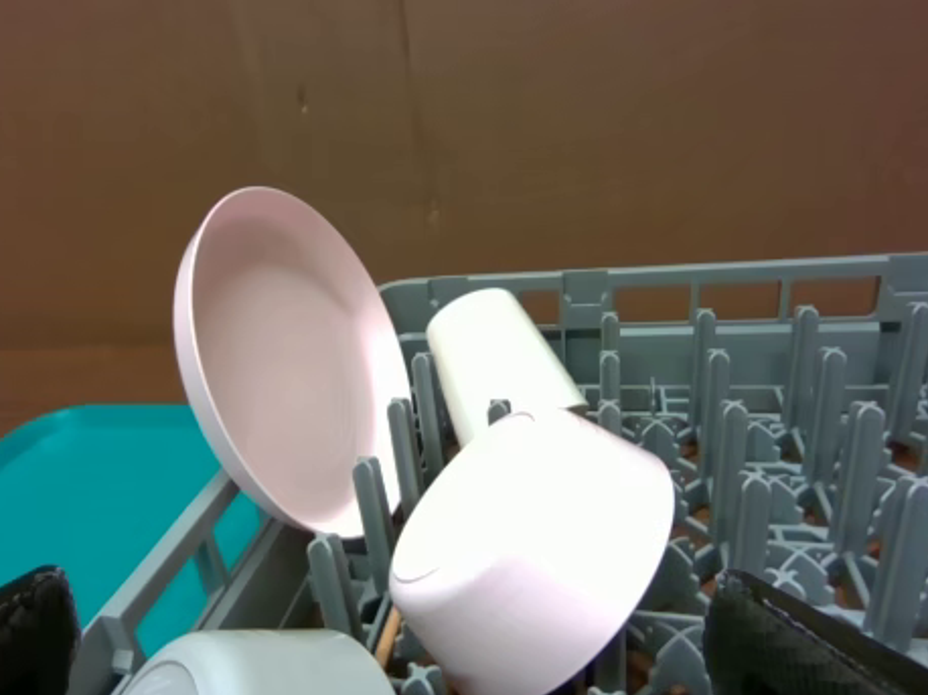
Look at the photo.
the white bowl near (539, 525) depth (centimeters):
20.8
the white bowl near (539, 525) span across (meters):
0.102
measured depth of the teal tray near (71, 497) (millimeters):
480
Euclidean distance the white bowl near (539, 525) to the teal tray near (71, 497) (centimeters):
39.3
